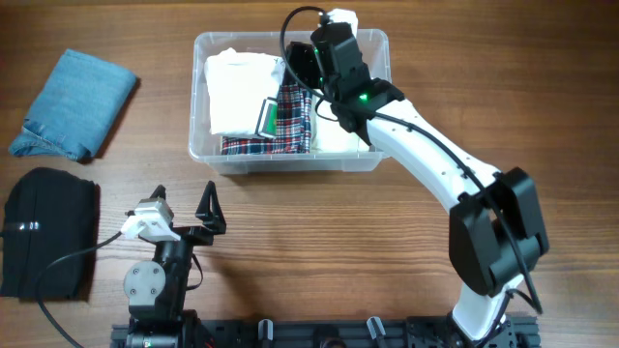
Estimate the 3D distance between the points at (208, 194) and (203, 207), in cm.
3.0
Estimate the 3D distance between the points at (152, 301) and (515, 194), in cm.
46.1
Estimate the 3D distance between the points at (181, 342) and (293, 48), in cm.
48.4
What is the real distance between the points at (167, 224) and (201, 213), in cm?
6.2
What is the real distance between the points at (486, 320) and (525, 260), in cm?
15.9
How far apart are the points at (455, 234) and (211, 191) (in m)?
0.41
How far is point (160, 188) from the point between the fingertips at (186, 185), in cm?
4.9
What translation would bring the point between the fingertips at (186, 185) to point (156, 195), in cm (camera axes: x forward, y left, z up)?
-0.3, 5.0, -1.8
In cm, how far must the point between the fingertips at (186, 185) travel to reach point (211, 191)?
5.7
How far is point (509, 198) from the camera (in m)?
0.50
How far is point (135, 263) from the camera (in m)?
0.60
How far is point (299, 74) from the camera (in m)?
0.73
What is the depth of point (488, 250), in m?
0.47
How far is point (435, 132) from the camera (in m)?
0.54
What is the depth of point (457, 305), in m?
0.66
